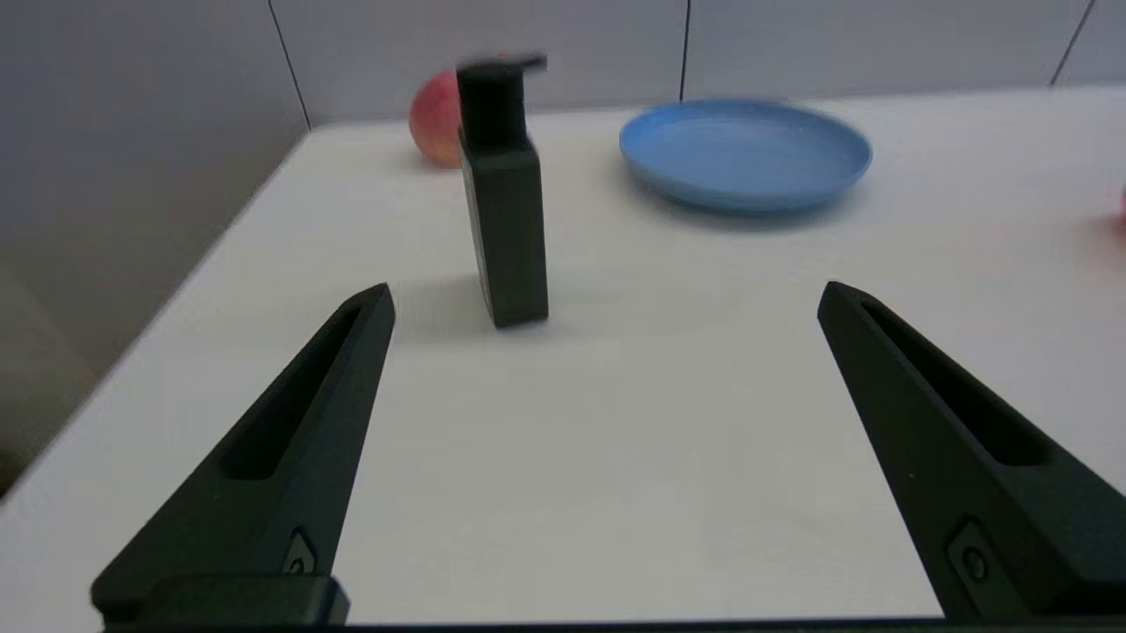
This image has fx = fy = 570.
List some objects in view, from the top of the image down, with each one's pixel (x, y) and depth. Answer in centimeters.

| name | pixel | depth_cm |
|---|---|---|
| red apple | [435, 118] | 47.4 |
| blue plate | [733, 156] | 49.1 |
| black pump bottle | [500, 165] | 27.0 |

